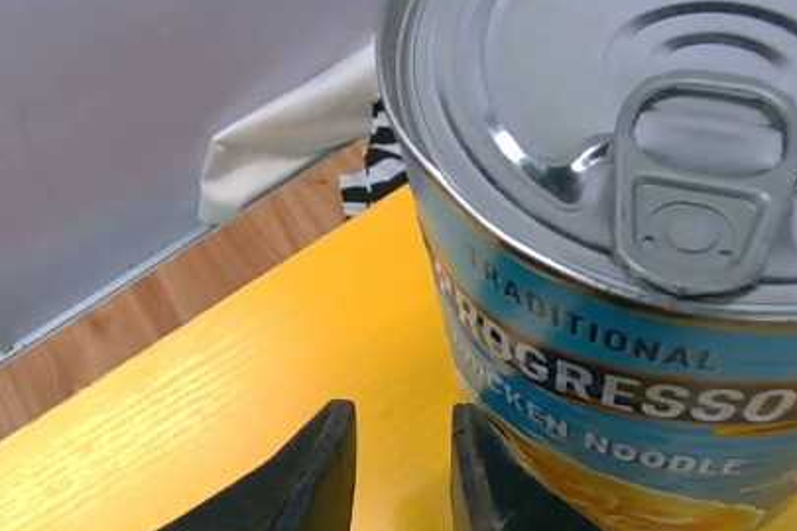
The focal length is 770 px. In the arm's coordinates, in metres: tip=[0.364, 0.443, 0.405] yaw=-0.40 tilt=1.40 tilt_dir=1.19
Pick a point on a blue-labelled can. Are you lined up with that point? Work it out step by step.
Blue-labelled can: at (674, 292)
Spot straight below the gripper: (426, 483)
Gap right in the image: about 0.039 m
Gap up in the image: about -0.018 m (measured parallel to the ground, though from here the point appears above the landing spot)
Image right, in the arm's axes = (cos(yaw), sin(yaw)) = (cos(-0.40), sin(-0.40)) = (0.921, -0.389)
Image up, in the arm's axes = (-sin(yaw), cos(yaw)) = (0.389, 0.921)
Move = gap right * image right + gap up * image up = 0.039 * (0.921, -0.389) + (-0.018) * (0.389, 0.921) = (0.029, -0.032) m
Goal = tip + move = (0.364, 0.443) + (0.029, -0.032) = (0.393, 0.411) m
Distance to move = sqrt(0.029^2 + (-0.032)^2) = 0.043 m
Lined up (within 0.02 m)? 0.043 >= 0.02, so no
